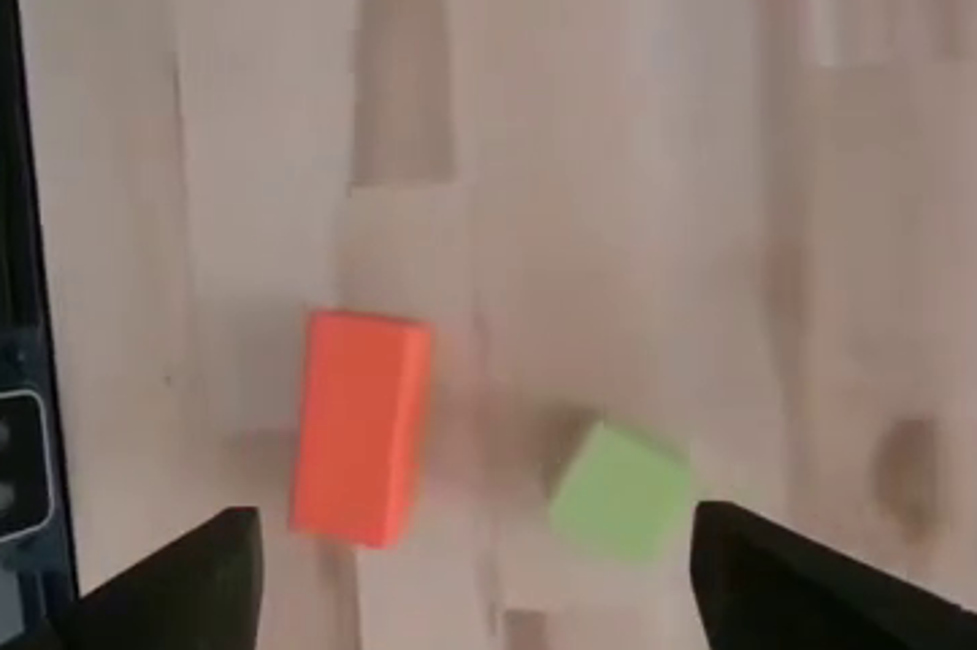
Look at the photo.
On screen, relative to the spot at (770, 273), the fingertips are lower.
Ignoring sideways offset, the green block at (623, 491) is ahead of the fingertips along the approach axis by 10.4 centimetres.
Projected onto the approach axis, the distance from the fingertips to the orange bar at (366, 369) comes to 12.7 centimetres.
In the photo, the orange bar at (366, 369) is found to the left of the gripper.
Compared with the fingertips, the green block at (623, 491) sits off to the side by 4.5 centimetres to the right.
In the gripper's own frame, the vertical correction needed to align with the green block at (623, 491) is 4.7 centimetres down.
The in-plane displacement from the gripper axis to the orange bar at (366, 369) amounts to 2.1 centimetres to the left and 2.2 centimetres down.
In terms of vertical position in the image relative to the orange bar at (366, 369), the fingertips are further down.
